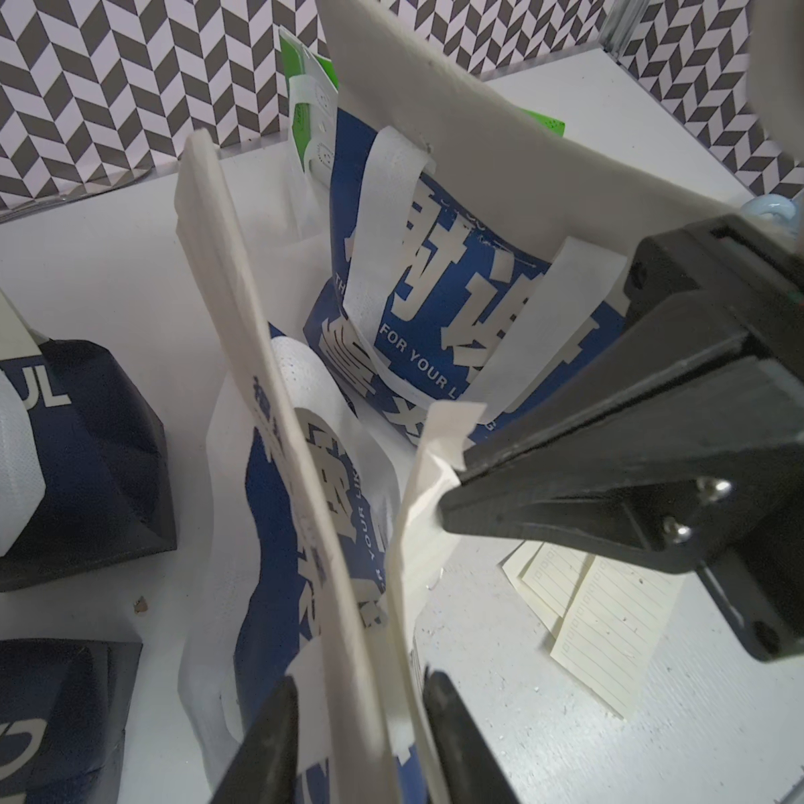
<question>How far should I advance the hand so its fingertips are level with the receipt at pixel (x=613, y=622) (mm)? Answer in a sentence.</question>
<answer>The forward offset of the receipt at pixel (x=613, y=622) from the gripper's fingertips along the gripper's pointing direction is 185 mm.</answer>
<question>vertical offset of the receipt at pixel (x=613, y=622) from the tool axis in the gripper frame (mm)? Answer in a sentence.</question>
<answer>In the gripper frame, the vertical correction needed to align with the receipt at pixel (x=613, y=622) is 190 mm down.</answer>
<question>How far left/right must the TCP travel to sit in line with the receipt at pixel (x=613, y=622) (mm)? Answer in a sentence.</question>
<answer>The off-center distance of the receipt at pixel (x=613, y=622) from the gripper centerline is 209 mm right.</answer>
